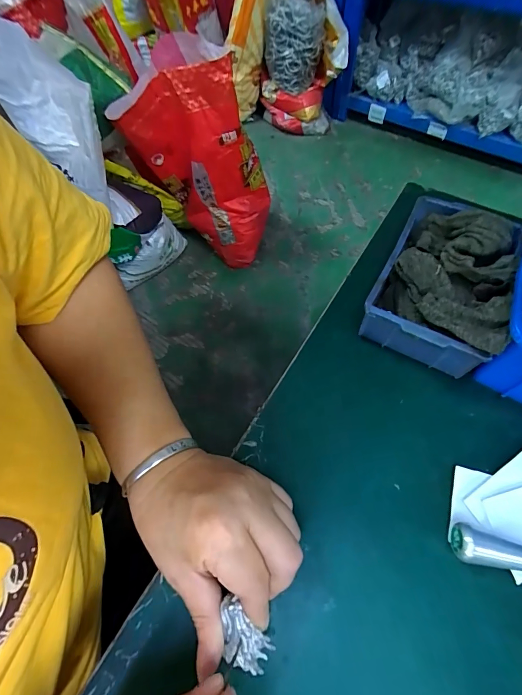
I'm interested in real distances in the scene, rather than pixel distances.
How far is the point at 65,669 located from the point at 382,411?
0.307 m

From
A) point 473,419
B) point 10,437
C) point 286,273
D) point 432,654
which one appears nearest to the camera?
point 10,437

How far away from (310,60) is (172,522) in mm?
1693

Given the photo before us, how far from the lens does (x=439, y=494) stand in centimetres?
24.6

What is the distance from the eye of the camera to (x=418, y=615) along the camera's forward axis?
220 mm

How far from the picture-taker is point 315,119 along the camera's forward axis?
145.2cm

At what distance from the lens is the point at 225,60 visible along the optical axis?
0.727 m

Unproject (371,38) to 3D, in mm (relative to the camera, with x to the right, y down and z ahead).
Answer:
(433, -1210, 1233)

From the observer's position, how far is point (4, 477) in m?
0.151

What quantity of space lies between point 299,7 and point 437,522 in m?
1.639

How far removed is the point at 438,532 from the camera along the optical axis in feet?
0.778

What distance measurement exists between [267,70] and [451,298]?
5.533 feet

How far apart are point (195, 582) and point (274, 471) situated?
0.280 feet

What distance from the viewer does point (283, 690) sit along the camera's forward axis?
0.210 metres

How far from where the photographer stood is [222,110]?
2.677 ft

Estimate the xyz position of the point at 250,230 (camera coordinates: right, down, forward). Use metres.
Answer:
(-0.035, -0.404, 1.141)

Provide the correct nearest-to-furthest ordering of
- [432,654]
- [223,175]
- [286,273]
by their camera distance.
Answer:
[432,654] < [223,175] < [286,273]

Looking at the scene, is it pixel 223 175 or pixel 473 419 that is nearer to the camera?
pixel 473 419

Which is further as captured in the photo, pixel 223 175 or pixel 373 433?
pixel 223 175

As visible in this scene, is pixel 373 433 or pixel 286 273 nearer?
pixel 373 433

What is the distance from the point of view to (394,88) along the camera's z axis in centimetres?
131.8

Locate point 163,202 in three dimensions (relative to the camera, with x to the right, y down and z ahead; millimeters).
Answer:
(-349, -526, 1201)

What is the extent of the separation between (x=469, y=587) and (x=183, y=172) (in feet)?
3.690
